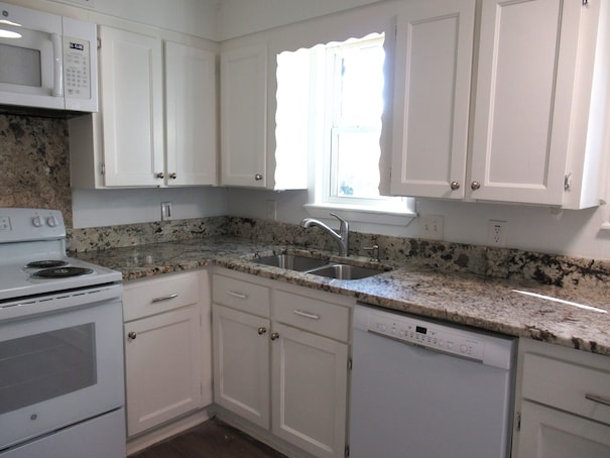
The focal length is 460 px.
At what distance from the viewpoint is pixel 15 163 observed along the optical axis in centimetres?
224

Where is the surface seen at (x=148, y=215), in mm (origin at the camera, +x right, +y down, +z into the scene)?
(-973, -85, 2822)

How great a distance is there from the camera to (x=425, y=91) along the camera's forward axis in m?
1.90

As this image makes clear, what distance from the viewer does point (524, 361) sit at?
4.67 ft

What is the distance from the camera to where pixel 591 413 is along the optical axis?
131cm

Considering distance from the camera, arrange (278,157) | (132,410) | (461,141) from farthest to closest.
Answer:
1. (278,157)
2. (132,410)
3. (461,141)

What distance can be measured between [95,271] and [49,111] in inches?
33.6

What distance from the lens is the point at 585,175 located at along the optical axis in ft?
5.34

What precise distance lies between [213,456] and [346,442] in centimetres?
73

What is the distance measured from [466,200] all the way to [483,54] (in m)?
0.56

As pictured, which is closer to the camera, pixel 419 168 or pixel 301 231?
pixel 419 168

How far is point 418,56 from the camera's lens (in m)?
1.91

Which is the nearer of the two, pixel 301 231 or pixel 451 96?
pixel 451 96

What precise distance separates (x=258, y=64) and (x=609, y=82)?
173 centimetres

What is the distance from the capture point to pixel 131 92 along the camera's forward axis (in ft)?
7.87

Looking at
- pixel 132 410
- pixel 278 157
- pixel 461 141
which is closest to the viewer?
pixel 461 141

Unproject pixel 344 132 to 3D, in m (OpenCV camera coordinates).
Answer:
(0.23, -0.57, 2.70)

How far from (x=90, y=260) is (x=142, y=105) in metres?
0.87

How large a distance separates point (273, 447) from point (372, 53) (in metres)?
2.16

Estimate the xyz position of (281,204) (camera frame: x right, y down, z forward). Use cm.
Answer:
(-15, -16, 294)

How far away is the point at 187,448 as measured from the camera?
2.31 m

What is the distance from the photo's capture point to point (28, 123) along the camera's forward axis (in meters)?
2.27

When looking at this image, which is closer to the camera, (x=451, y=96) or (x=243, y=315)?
(x=451, y=96)
